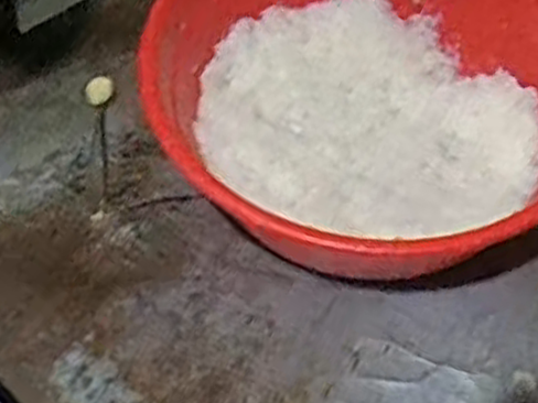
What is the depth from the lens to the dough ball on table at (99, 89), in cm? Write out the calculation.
Opposite edges: (99, 75), (99, 106)
True size across the view ≈ 3.3 cm
Size in the image = 106 - 75 = 31 px
Focal length ≈ 850 px
Depth = focal length · true size / size in the image = 850 · 3.3 / 31 = 90.5 cm
